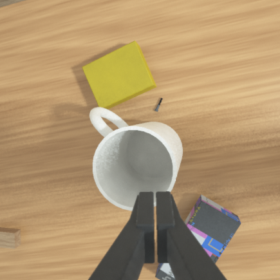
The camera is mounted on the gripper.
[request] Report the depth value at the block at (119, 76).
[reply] 12.0 inches
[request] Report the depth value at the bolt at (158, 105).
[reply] 12.7 inches
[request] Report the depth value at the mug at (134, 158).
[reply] 13.2 inches
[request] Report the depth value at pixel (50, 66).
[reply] 13.8 inches
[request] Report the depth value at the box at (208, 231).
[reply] 12.0 inches
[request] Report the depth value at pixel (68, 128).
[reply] 13.9 inches
